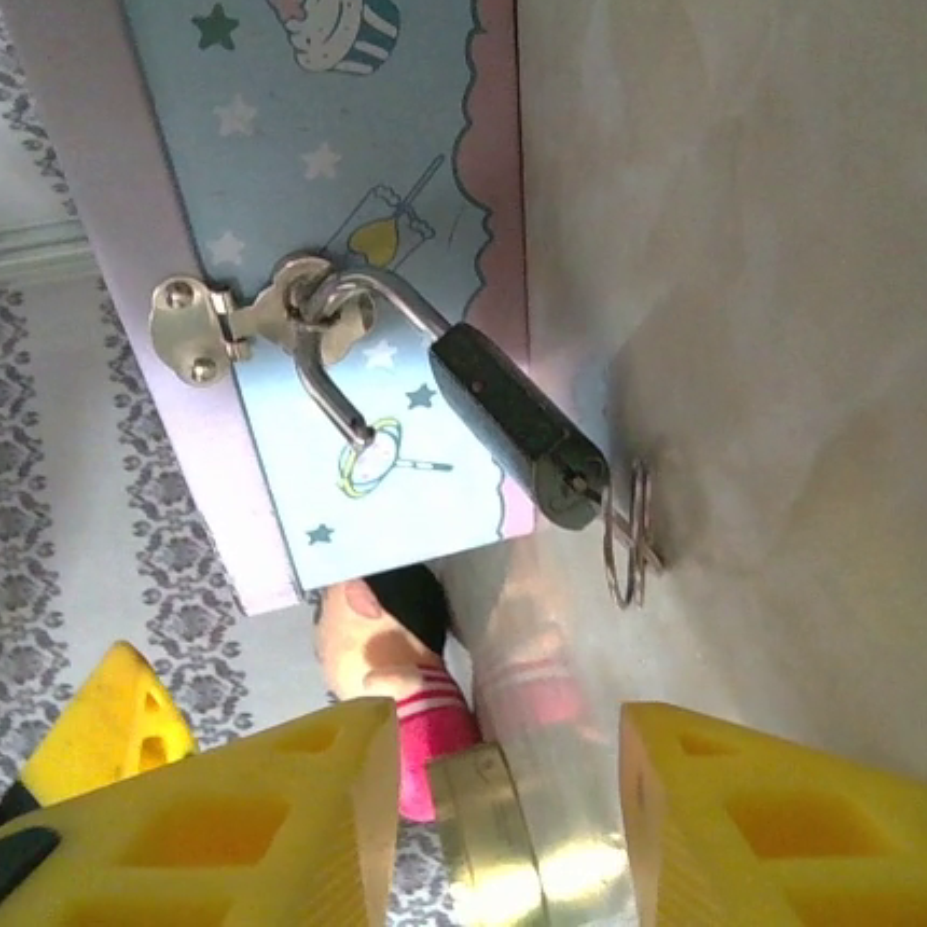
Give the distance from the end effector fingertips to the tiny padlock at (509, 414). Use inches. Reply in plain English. The tiny padlock at (509, 414) is 2.0 inches away.
